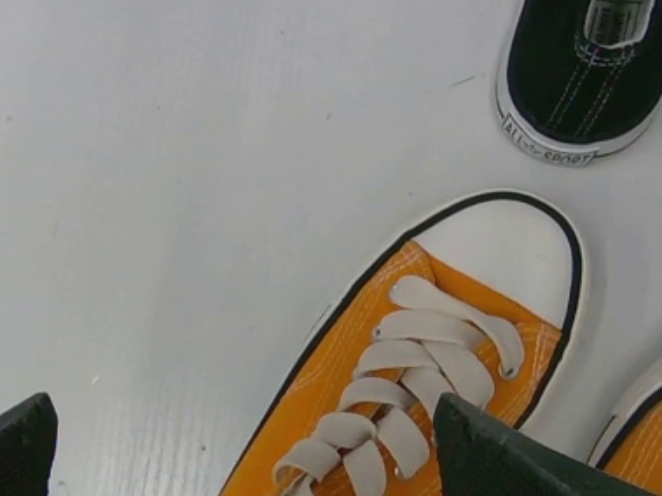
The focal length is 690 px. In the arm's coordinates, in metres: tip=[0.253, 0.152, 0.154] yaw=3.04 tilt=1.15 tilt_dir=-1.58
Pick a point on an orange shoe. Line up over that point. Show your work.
Orange shoe: pixel (465, 310)
Going straight down, the gripper lands at: (293, 442)
Offset right in the picture ≈ 0.058 m
Offset up in the picture ≈ 0.044 m
Picture right, in the arm's axes = (cos(yaw), sin(yaw)) = (cos(3.04), sin(3.04)) = (-0.995, 0.101)
Picture up, in the arm's axes = (-sin(yaw), cos(yaw)) = (-0.101, -0.995)
Move = offset right · picture right + offset up · picture up = 0.058 · (-0.995, 0.101) + 0.044 · (-0.101, -0.995) = (-0.062, -0.038) m
Goal = tip + move = (0.253, 0.152) + (-0.062, -0.038) = (0.191, 0.114) m
Distance to move = √((-0.062)² + (-0.038)²) = 0.073 m
Lined up before moving (within 0.02 m)? 0.073 ≥ 0.02, so no
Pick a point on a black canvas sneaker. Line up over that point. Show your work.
Black canvas sneaker: pixel (586, 68)
Going straight down, the gripper lands at: (293, 442)
Offset right in the picture ≈ 0.103 m
Offset up in the picture ≈ 0.121 m
Picture right, in the arm's axes = (cos(yaw), sin(yaw)) = (cos(3.04), sin(3.04)) = (-0.995, 0.101)
Picture up, in the arm's axes = (-sin(yaw), cos(yaw)) = (-0.101, -0.995)
Move = offset right · picture right + offset up · picture up = 0.103 · (-0.995, 0.101) + 0.121 · (-0.101, -0.995) = (-0.115, -0.110) m
Goal = tip + move = (0.253, 0.152) + (-0.115, -0.110) = (0.138, 0.042) m
Distance to move = √((-0.115)² + (-0.110)²) = 0.159 m
Lined up before moving (within 0.02 m)? 0.159 ≥ 0.02, so no
